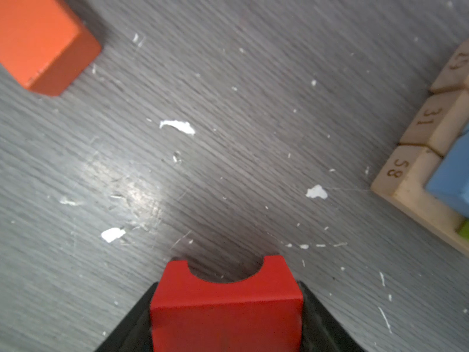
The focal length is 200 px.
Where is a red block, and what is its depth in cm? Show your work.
Pixel: (243, 316)
Edges: (150, 303), (302, 303)
Span in the image = 302 - 150 = 152 px
Actual span ≈ 5.9 cm
Distance = focal length · actual span / span in the image = 200 · 5.9 / 152 = 7.8 cm
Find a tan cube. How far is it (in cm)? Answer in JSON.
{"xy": [409, 167], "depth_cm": 8.7}
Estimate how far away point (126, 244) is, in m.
0.101
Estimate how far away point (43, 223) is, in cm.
9.7
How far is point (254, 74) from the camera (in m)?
0.089
